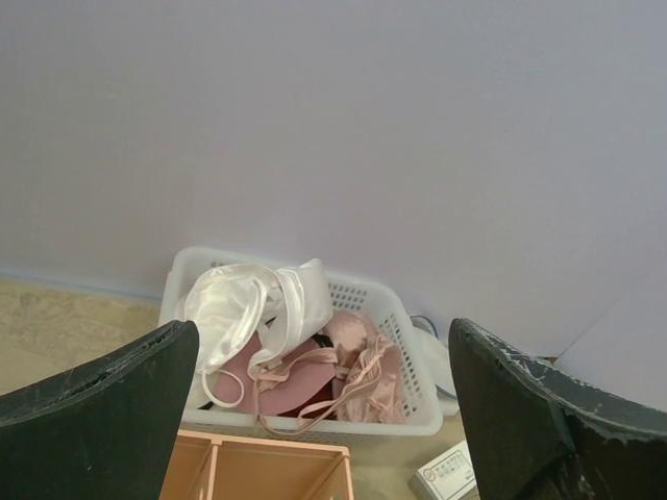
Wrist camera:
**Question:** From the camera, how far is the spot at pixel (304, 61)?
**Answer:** 49.2 centimeters

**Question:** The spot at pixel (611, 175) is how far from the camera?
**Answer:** 65.9 centimeters

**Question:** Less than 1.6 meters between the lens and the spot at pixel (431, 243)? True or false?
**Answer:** True

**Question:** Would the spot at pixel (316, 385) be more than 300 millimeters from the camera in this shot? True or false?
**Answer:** True

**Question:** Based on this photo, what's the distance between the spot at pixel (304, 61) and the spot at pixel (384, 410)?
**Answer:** 43.8 centimeters

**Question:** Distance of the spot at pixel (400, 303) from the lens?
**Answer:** 70.9 centimeters

